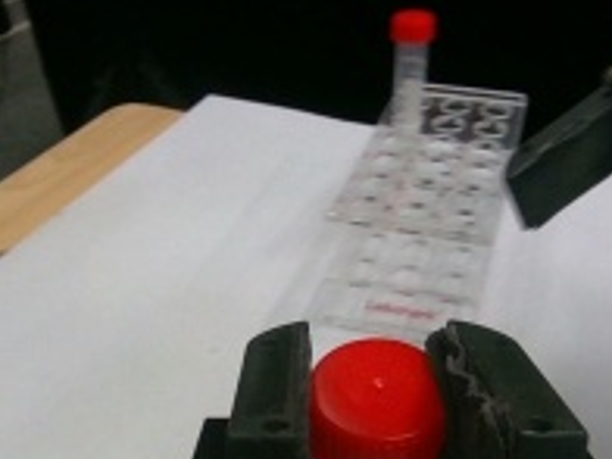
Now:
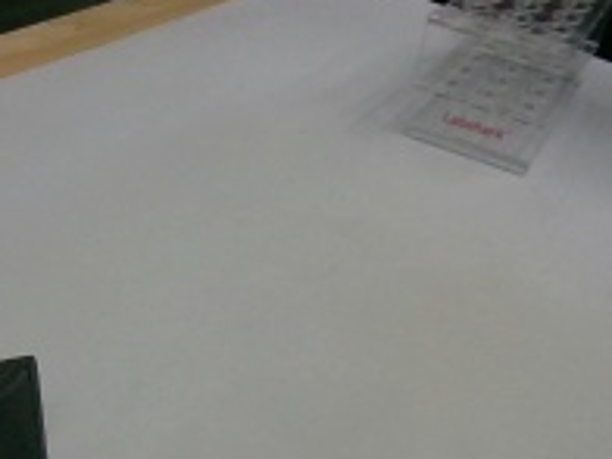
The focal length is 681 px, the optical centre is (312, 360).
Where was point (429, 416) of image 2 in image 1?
out of view
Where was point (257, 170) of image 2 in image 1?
[169, 425]
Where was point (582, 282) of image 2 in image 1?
out of view
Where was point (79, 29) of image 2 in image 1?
out of view
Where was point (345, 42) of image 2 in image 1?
[243, 202]
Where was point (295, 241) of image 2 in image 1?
out of view
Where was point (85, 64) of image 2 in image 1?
out of view
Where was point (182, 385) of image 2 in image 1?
out of view
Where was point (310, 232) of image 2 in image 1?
out of view
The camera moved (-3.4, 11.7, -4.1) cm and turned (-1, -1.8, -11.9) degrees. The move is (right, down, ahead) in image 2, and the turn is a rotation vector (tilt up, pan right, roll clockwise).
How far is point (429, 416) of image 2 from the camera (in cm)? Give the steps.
Same point in image 1: out of view, so can't triangulate
Depth by eye ≈ 26.6 cm
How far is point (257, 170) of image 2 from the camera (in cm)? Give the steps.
Same point in image 1: (169, 425)
Lens distortion: small
Corrected for the turn = (169, 425) rotated by (1, 1.8, 11.9) degrees = (182, 384)
Disparity in y = 384 − 170 = 214 px
Pixels from centre = 384 − 360 = 24 px
Depth = (focal length × move down − pixels from centre × move ahead) / disparity = (681 × 11.7 − 24 × (-4.1)) / 214 = (7967.7 − (-98.4)) / 214 = 8066.1 / 214 = 37.7 cm
